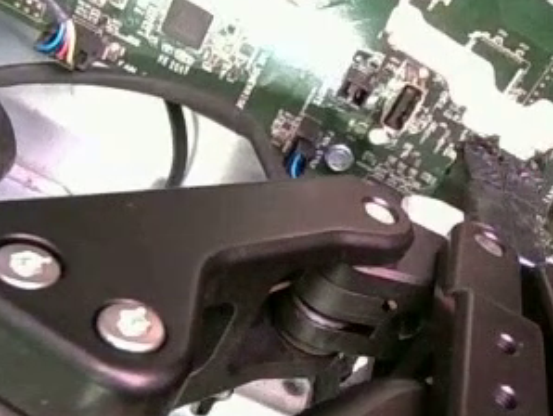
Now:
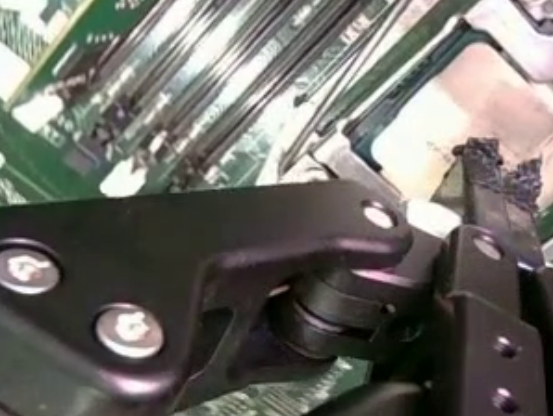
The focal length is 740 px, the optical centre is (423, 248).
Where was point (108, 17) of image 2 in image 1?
out of view
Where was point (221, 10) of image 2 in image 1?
out of view
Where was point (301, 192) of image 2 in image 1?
on the gripper
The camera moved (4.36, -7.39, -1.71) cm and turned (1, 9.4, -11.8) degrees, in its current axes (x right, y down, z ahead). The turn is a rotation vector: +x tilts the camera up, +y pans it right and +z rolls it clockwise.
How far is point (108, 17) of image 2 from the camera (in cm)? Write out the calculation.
Same point in image 1: out of view, so can't triangulate
Depth ~ 14.6 cm
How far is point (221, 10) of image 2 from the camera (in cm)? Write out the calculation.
Same point in image 1: out of view, so can't triangulate
Depth ~ 16.3 cm
